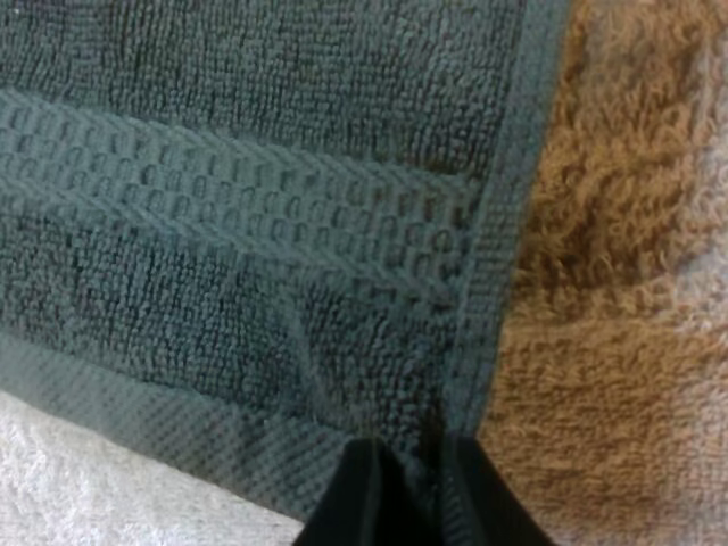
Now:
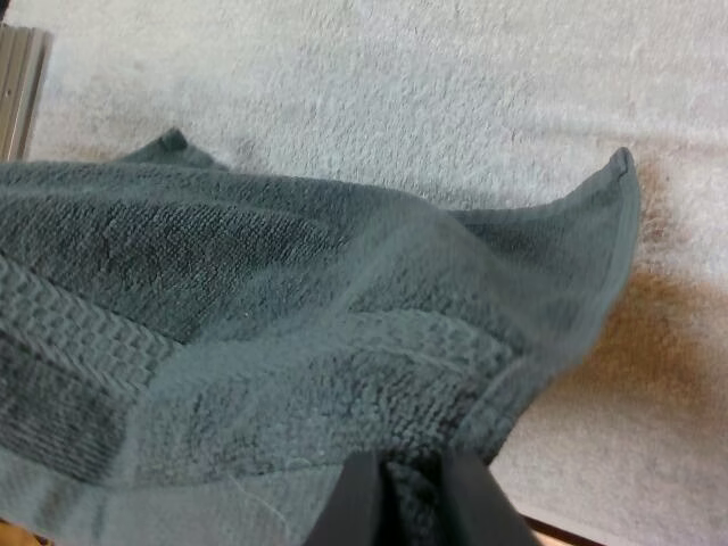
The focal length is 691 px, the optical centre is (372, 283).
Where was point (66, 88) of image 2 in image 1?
out of view
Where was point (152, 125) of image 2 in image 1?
out of view
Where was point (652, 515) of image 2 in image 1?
out of view
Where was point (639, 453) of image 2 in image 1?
out of view
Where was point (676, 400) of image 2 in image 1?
out of view
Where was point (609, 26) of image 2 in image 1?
out of view
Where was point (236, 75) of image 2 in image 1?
out of view
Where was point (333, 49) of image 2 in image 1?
out of view
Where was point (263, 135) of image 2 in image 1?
out of view
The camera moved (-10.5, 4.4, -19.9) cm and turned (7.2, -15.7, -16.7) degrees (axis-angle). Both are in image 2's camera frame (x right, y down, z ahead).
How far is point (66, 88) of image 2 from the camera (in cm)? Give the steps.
Match in image 1: out of view, so can't triangulate
Estimated depth ≈ 58.3 cm
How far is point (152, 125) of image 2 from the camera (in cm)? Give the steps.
Match in image 1: out of view, so can't triangulate
Estimated depth ≈ 53.4 cm
